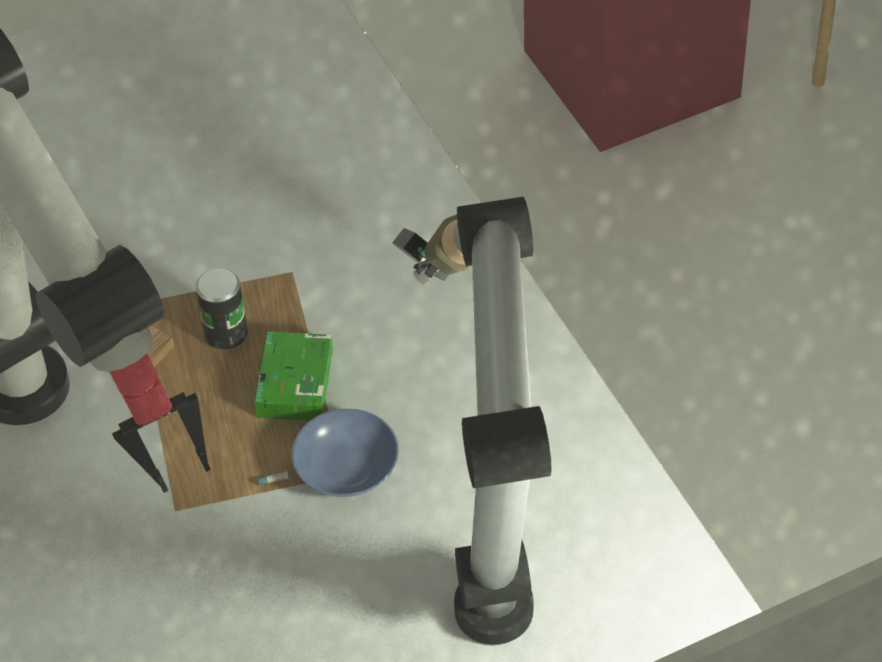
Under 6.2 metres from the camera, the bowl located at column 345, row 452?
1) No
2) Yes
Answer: 2
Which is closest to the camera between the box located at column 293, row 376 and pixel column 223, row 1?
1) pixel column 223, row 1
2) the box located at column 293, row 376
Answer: 2
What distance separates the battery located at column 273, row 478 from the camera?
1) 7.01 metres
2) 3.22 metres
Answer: 2
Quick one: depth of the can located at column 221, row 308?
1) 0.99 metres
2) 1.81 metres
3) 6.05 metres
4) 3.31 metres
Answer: 4
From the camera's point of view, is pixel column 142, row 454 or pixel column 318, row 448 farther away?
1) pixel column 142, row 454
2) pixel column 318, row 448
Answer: 2
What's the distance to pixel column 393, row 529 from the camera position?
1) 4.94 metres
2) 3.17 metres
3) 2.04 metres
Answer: 2
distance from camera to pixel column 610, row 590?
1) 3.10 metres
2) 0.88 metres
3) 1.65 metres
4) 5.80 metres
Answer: 1
